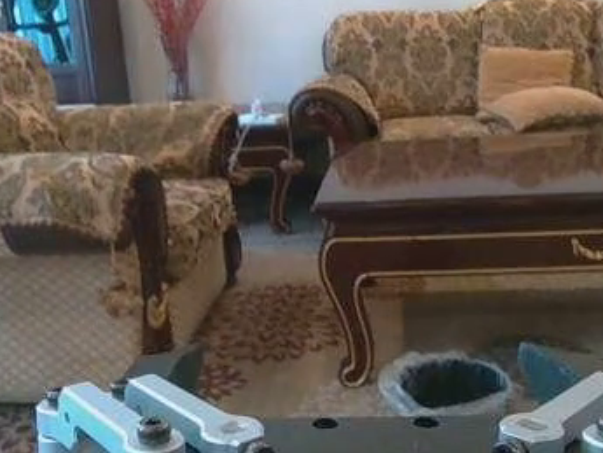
What is the distance between the camera and point (457, 271) (m)?
Answer: roughly 1.71 m
What is the distance between point (257, 252) and point (117, 86), measured point to point (m)?
Answer: roughly 1.42 m
Give the 3D distance separating point (457, 271) and point (51, 266). Measure in m.
Answer: roughly 0.97 m
